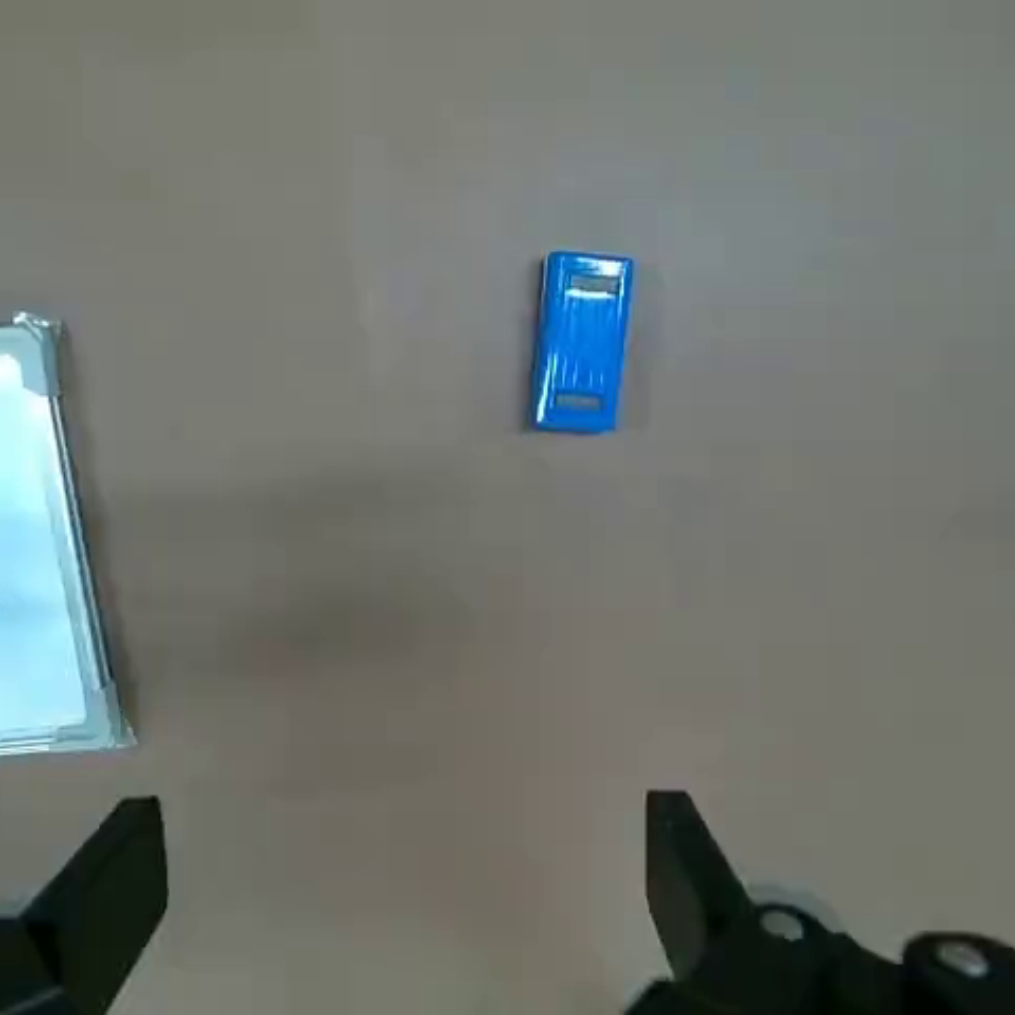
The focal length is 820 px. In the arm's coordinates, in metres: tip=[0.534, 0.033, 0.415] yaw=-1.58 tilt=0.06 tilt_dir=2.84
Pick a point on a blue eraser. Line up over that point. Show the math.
Blue eraser: pixel (588, 286)
Where the gripper would land: (456, 490)
Offset right in the picture ≈ 0.083 m
Offset up in the picture ≈ 0.131 m
Picture right, in the arm's axes = (cos(yaw), sin(yaw)) = (cos(-1.58), sin(-1.58)) = (-0.009, -1.000)
Picture up, in the arm's axes = (-sin(yaw), cos(yaw)) = (1.000, -0.009)
Move = offset right × picture right + offset up × picture up = 0.083 × (-0.009, -1.000) + 0.131 × (1.000, -0.009) = (0.130, -0.084) m
Target = tip + move = (0.534, 0.033) + (0.130, -0.084) = (0.664, -0.051) m
Length of the move = √(0.130² + (-0.084)²) = 0.155 m
Already lined up (within 0.02 m)? 0.155 ≥ 0.02, so no
